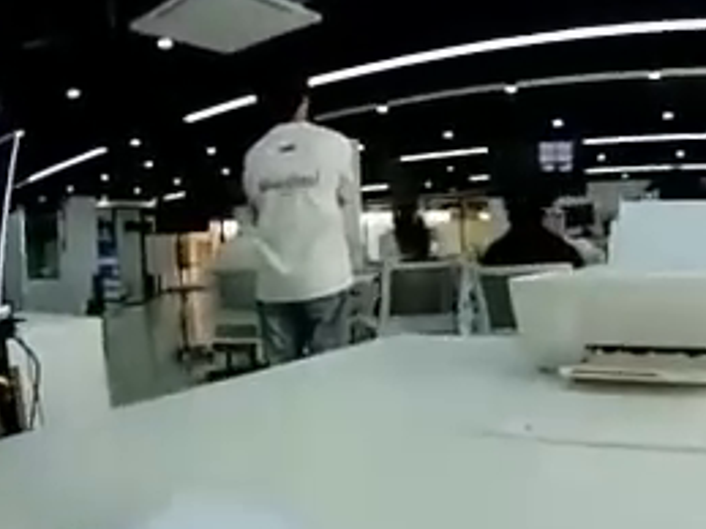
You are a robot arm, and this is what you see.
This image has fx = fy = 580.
Which is further into the scene, the point at x=320, y=339 or the point at x=216, y=407?
point at x=320, y=339
the depth at the point at x=530, y=511 (m)? Digits only.
0.37
Let me know how far beyond the point at x=137, y=456 the point at x=298, y=140 sits along the viewing direction. (Unit: m) Digits only.
1.69
how far is the point at x=530, y=511 from the point at x=298, y=140 in real life
(Unit: m) Digits only.
1.99
Tell me the distance from the viewpoint to the point at x=145, y=241. (Unit: m) Digits only.
5.69
In the actual world, the point at x=320, y=339 is how far from the point at x=137, y=456 (m)? Digits only.
1.77
Check whether the distance from the camera to the point at x=287, y=222 exceeds 4 m.
no
